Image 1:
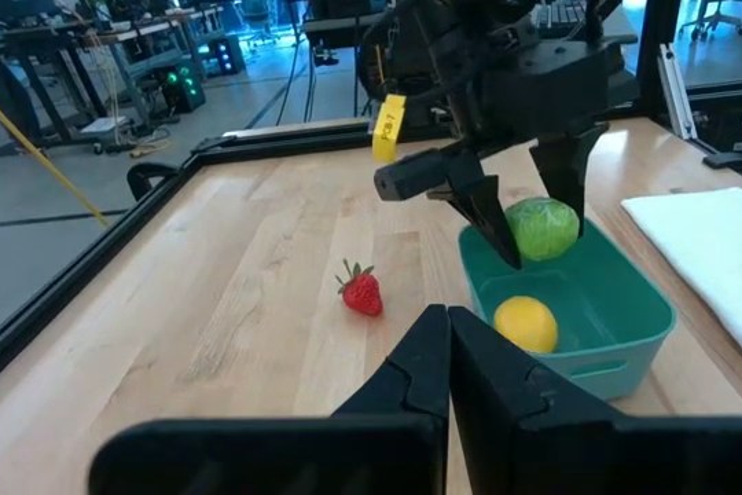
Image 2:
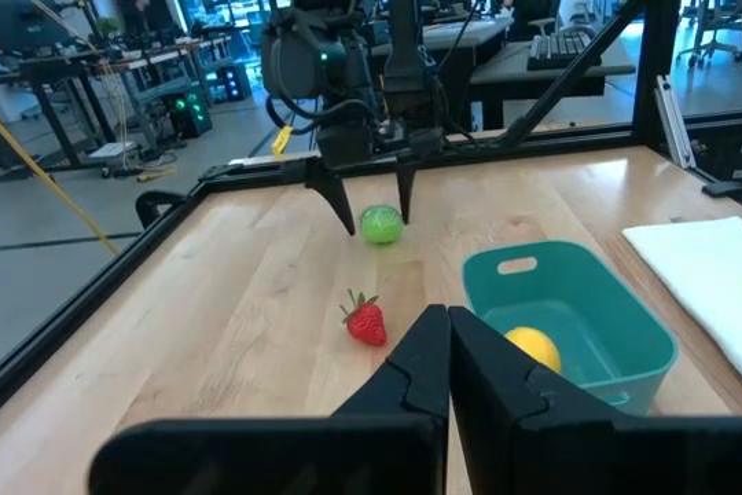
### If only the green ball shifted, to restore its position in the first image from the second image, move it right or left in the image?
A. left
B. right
B.

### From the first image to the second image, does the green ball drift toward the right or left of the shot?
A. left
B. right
A.

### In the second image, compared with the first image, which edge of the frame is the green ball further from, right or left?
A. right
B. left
A.

